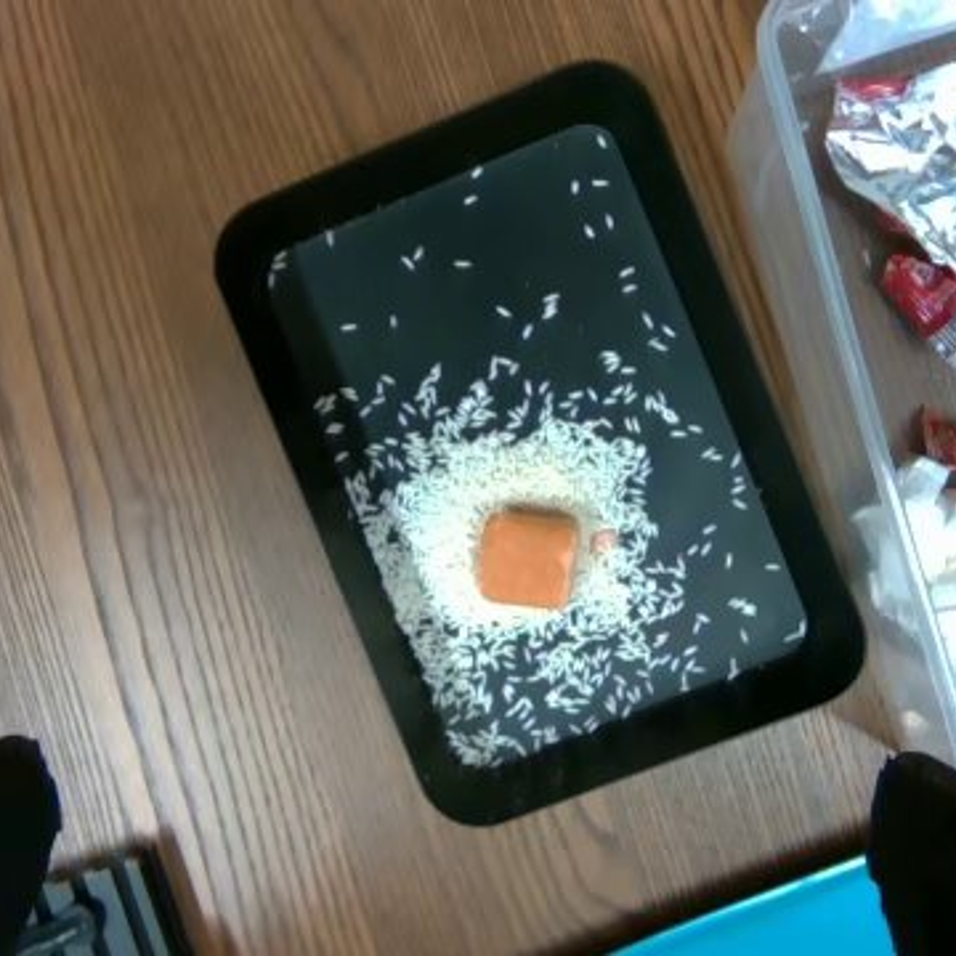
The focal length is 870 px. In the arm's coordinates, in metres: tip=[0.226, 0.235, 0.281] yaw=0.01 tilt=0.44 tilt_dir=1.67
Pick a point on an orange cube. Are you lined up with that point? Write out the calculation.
Orange cube: at (529, 543)
Spot straight below the gripper: (490, 552)
Offset right in the image ≈ 0.016 m
Offset up in the image ≈ 0.004 m
Image right, in the arm's axes = (cos(yaw), sin(yaw)) = (cos(0.01), sin(0.01)) = (1.000, 0.010)
Image up, in the arm's axes = (-sin(yaw), cos(yaw)) = (-0.010, 1.000)
Move = offset right × image right + offset up × image up = 0.016 × (1.000, 0.010) + 0.004 × (-0.010, 1.000) = (0.016, 0.004) m
Target = tip + move = (0.226, 0.235) + (0.016, 0.004) = (0.242, 0.239) m
Distance to move = √(0.016² + 0.004²) = 0.016 m
Lined up (within 0.02 m)? 0.016 < 0.02, so yes
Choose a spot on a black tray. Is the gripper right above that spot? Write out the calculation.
Black tray: at (588, 94)
Spot straight below the gripper: (490, 552)
Offset right in the image ≈ 0.040 m
Offset up in the image ≈ 0.195 m
Image right, in the arm's axes = (cos(yaw), sin(yaw)) = (cos(0.01), sin(0.01)) = (1.000, 0.010)
Image up, in the arm's axes = (-sin(yaw), cos(yaw)) = (-0.010, 1.000)
Move = offset right × image right + offset up × image up = 0.040 × (1.000, 0.010) + 0.195 × (-0.010, 1.000) = (0.038, 0.195) m
Target = tip + move = (0.226, 0.235) + (0.038, 0.195) = (0.264, 0.430) m
Distance to move = √(0.038² + 0.195²) = 0.199 m
Lined up (within 0.02 m)? 0.199 ≥ 0.02, so no
